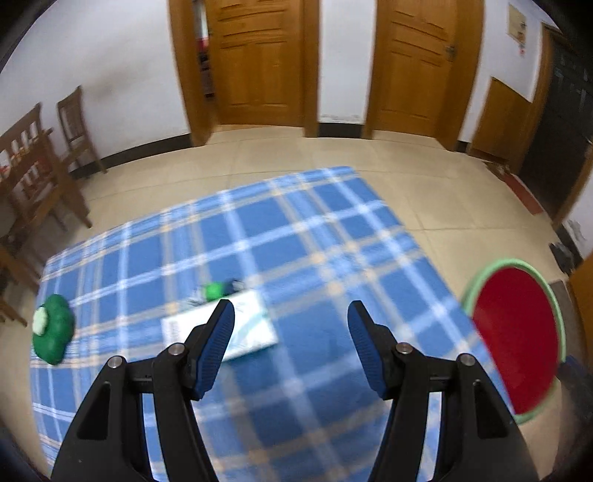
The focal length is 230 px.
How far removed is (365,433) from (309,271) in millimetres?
156

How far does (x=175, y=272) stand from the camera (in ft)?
0.72

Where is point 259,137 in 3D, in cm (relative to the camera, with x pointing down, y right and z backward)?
(-83.3, -27.0, -161.6)

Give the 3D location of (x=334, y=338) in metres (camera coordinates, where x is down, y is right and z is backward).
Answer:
(0.077, 0.034, -0.175)

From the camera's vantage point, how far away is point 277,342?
17.5 cm

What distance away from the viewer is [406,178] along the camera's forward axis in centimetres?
127.9

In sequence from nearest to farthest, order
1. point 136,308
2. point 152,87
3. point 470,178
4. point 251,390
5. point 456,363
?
1. point 456,363
2. point 251,390
3. point 136,308
4. point 152,87
5. point 470,178

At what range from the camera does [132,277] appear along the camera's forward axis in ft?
0.70

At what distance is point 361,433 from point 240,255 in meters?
0.20

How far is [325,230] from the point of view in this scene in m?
0.25

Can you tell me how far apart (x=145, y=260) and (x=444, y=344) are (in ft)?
1.08

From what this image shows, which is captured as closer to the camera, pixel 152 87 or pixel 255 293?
pixel 255 293

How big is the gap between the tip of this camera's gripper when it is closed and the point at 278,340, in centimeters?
6.4

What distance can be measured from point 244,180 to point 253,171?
0.10m

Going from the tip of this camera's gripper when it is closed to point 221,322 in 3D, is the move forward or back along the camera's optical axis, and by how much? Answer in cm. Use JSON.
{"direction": "back", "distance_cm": 3.5}

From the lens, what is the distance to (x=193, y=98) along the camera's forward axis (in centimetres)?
129.0

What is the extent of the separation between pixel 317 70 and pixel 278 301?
157.6 cm

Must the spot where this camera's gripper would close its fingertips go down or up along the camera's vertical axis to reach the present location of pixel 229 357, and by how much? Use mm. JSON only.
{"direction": "down", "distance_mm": 49}

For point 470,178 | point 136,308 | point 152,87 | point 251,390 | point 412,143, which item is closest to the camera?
point 251,390

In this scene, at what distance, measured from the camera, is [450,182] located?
1.29 metres

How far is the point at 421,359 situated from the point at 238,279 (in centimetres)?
16.3

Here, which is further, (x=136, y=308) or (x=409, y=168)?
(x=409, y=168)

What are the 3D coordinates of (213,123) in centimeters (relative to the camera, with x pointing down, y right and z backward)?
(-114.4, -75.4, -182.6)

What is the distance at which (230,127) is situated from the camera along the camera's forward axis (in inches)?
70.10

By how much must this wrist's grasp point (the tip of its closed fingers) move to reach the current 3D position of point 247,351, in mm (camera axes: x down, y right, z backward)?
(43, -34, -22)

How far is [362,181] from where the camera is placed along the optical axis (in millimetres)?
312

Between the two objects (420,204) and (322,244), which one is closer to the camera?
(322,244)
